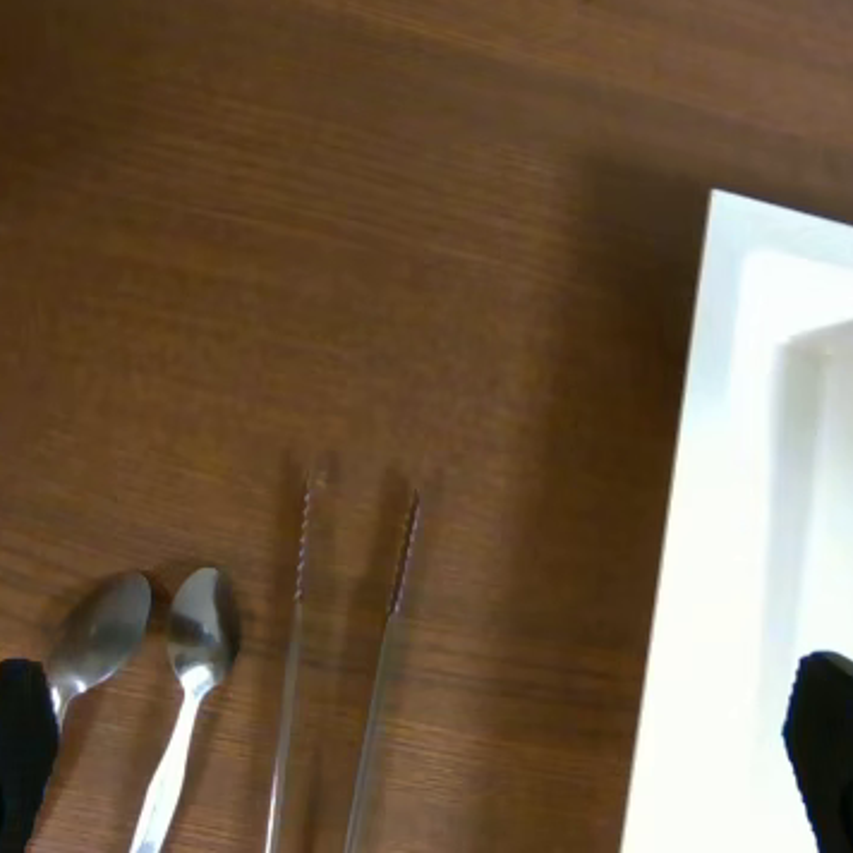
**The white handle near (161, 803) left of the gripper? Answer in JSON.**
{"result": true}

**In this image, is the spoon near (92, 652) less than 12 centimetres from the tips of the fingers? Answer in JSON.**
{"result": false}

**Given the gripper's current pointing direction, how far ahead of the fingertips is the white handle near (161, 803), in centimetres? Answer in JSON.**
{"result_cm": 11.1}

